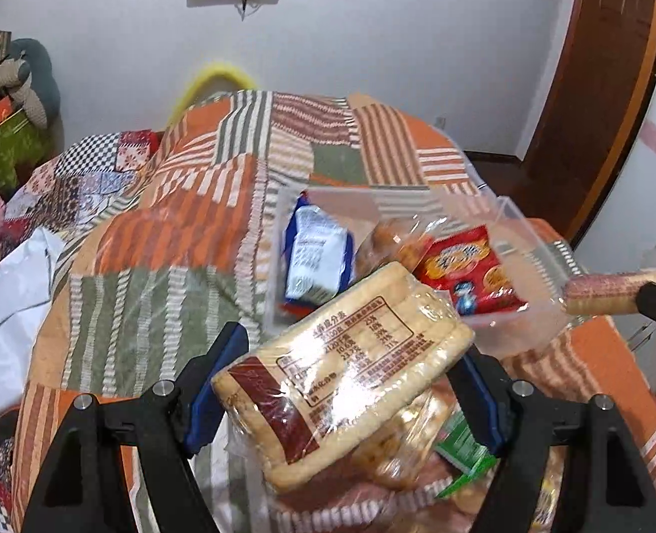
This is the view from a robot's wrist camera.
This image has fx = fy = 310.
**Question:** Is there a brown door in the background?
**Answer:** Yes, on the right.

**Question:** how far away is the red packet located at 469,272 from the camera in this shot
I need it in metres. Number only.
**Answer:** 0.255

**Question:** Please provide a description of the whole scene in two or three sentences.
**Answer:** A black two-jawed gripper with blue pads is positioned around a cream-coloured packaged food item above a bed-like surface covered with a striped, patchwork-patterned cloth. Behind it, a clear plastic container holds several food packets, and more packaged items lie beneath the gripper. The background shows a pale wall and a brown door.

**Question:** Determine whether the point at 360,23 is positioned farther from the camera than the blue-white packet located at 314,257. (Y/N)
**Answer:** Y

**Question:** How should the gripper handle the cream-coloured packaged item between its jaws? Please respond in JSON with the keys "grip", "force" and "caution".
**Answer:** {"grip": "Hold the packet by its opposite sides with both jaws", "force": "gentle", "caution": "Avoid squeezing hard, as the contents may be crushed and the plastic wrapper may slip"}

**Question:** Say the depth of the patchwork quilt located at 184,242. I need it in metres. Number only.
**Answer:** 0.285

